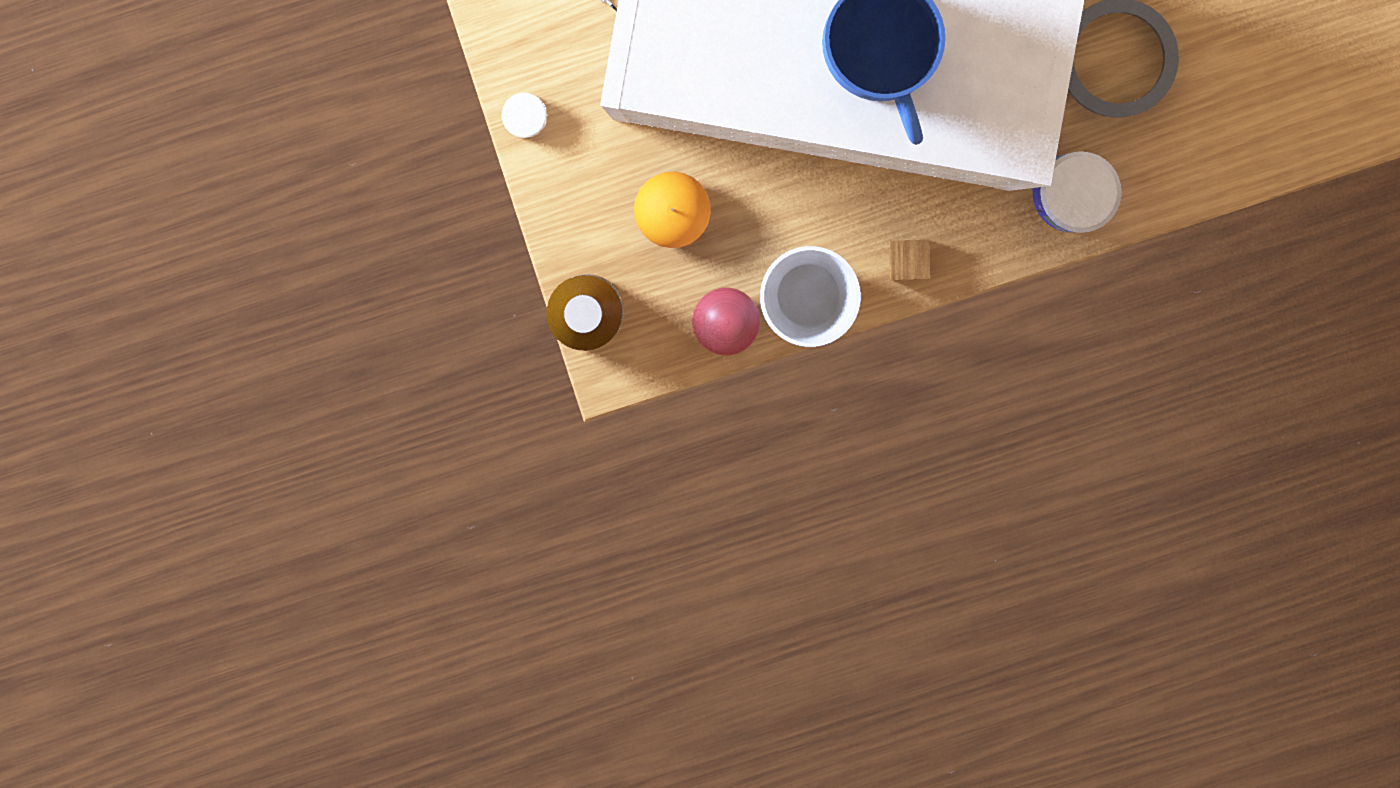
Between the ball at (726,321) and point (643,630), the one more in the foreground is the ball at (726,321).
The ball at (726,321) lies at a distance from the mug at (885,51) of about 57cm.
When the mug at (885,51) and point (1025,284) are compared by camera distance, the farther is point (1025,284).
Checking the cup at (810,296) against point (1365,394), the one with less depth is the cup at (810,296).
